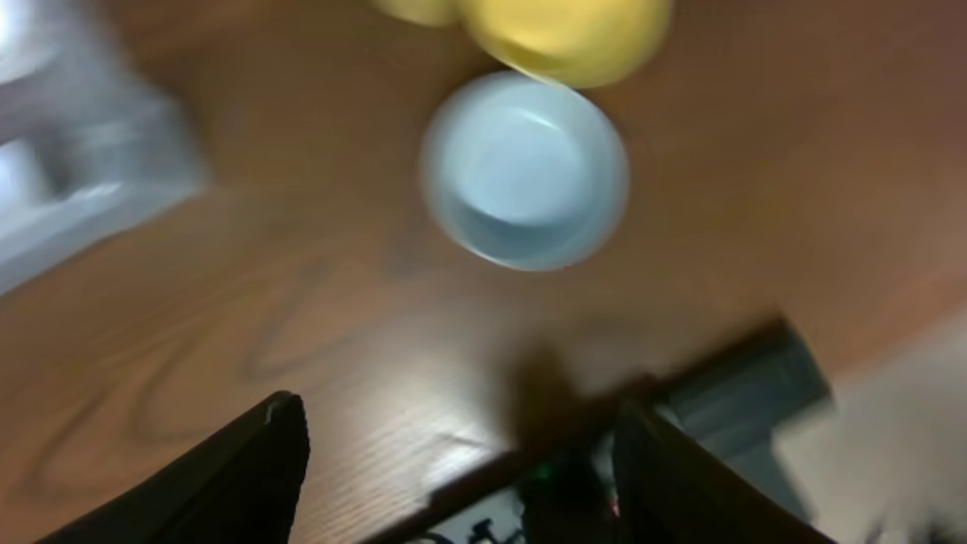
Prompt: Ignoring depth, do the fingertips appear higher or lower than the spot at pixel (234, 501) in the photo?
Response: higher

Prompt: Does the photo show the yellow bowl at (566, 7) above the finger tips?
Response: yes

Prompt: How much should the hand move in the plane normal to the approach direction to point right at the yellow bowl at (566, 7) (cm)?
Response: 7.6 centimeters to the right, 6.7 centimeters up

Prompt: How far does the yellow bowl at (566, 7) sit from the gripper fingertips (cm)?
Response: 35.1 centimeters

